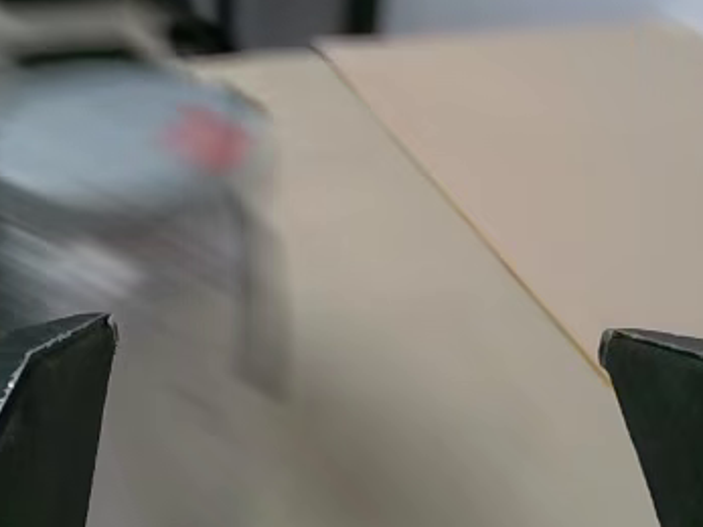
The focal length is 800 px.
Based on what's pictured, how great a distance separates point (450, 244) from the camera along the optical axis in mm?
501

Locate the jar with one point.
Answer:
[122,380]

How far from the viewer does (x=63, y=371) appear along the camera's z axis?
8.1 centimetres

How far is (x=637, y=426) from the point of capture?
0.097m

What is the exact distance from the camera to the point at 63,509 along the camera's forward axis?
0.263 ft

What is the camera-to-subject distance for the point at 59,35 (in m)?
0.192

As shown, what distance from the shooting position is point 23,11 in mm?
182

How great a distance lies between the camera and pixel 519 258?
490mm

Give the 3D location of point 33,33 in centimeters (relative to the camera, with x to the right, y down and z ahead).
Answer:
(-7.7, -5.6, 18.9)

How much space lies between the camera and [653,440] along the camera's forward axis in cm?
9.3
